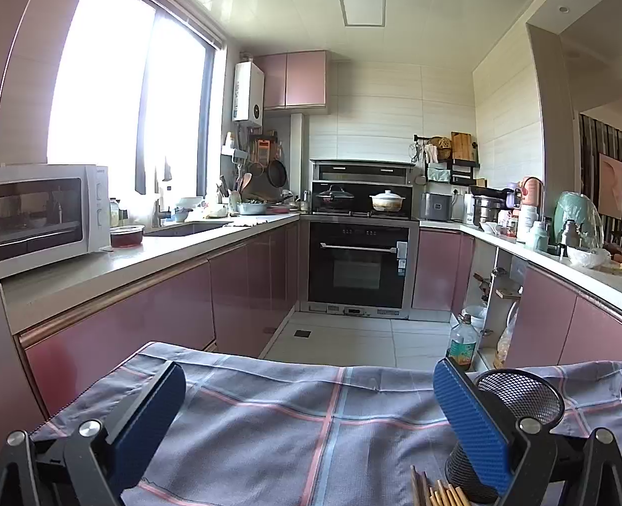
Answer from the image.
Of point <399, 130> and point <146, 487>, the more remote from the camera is point <399, 130>.
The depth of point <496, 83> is 1.86 m.
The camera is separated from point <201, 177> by 2.21 m.
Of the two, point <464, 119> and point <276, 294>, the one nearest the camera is point <276, 294>.
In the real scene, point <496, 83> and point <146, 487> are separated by 2.81 m, point to point.
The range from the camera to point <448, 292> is 2.24 m.
